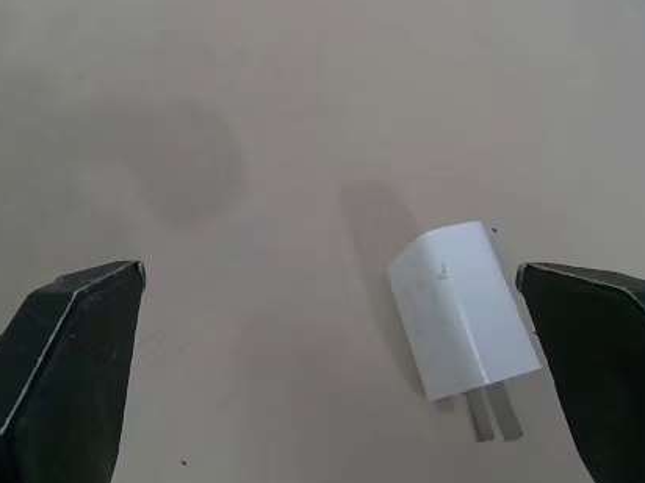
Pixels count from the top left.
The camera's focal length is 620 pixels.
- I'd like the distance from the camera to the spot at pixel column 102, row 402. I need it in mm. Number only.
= 80
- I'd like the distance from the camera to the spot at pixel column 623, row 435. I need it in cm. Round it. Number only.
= 8
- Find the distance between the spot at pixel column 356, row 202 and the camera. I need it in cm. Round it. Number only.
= 21
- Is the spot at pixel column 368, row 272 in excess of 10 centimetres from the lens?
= Yes.
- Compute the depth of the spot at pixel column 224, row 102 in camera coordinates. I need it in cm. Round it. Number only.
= 21
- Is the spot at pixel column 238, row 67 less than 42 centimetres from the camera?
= Yes.
